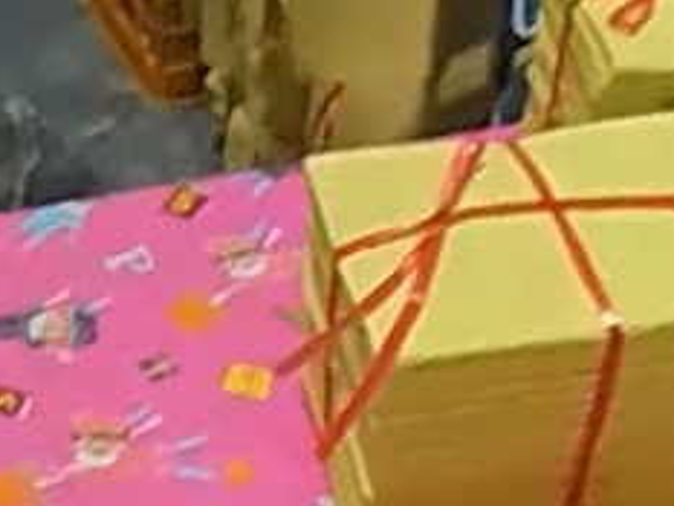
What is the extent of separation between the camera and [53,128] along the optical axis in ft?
6.863

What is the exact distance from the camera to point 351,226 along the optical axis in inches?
24.93

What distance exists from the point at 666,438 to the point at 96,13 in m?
1.719

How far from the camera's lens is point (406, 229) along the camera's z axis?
2.077 ft

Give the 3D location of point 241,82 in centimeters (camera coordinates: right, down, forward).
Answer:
(-10.2, -18.1, 182.5)

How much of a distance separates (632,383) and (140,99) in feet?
5.215

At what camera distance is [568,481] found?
0.641 metres

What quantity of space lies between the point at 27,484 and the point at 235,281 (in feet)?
0.499

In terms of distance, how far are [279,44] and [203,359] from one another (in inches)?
38.04

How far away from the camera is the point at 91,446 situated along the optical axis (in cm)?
70.8

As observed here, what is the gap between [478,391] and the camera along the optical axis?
1.965 feet

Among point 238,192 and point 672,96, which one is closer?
point 672,96

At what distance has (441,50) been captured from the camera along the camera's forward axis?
1.600 m

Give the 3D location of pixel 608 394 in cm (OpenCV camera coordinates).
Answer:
(9.7, 5.1, 61.5)

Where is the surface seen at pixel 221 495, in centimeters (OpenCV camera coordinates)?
(-4.7, 9.8, 68.7)

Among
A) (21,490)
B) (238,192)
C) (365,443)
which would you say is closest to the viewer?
(365,443)

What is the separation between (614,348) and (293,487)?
15.7 cm

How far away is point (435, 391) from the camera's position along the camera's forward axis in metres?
0.595

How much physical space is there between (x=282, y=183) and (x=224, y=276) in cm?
7.1

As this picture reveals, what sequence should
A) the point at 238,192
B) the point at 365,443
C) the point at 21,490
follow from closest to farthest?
1. the point at 365,443
2. the point at 21,490
3. the point at 238,192

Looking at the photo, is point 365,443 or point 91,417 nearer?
point 365,443

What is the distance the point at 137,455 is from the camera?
70.6cm
